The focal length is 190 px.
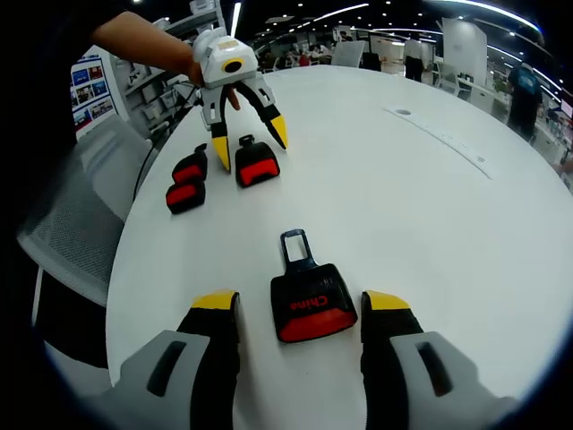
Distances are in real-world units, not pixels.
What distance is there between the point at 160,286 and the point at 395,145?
355 millimetres

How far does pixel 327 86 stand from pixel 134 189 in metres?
0.70

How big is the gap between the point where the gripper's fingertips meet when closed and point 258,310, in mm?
32

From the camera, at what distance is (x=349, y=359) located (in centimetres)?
9.1

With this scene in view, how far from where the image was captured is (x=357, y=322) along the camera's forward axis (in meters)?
0.11

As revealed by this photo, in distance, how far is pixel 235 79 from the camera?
0.672ft

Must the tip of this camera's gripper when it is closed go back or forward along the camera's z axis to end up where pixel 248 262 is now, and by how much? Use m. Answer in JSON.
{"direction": "forward", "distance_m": 0.030}

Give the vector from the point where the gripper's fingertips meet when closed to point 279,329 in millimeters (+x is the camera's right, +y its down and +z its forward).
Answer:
(-11, 7, -31)

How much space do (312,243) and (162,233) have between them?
7.33 inches

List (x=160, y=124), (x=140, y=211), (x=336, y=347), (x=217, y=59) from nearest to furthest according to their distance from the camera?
(x=336, y=347), (x=217, y=59), (x=140, y=211), (x=160, y=124)

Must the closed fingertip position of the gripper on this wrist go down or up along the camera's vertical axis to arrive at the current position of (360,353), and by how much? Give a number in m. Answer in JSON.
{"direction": "down", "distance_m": 0.031}

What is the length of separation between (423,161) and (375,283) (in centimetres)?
19.4

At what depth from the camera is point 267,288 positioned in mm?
138

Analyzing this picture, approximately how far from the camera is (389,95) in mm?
461

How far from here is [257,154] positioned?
22.2cm

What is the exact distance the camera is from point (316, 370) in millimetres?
90

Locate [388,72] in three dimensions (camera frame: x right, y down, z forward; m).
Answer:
(2.648, -3.854, 3.679)

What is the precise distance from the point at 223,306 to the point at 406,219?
0.553 ft

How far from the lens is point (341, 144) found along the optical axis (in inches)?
10.44

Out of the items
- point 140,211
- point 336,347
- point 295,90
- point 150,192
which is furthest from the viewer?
point 295,90

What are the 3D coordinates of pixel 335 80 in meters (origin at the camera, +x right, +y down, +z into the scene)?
(0.195, -0.595, 0.695)

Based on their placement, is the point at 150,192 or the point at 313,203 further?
the point at 150,192

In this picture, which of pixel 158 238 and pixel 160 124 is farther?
pixel 160 124

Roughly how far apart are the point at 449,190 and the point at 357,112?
10.76 inches

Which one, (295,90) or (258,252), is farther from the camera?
(295,90)

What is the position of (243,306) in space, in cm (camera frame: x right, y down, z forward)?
(-3.7, 7.3, 12.8)

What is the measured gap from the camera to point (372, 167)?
0.716 ft
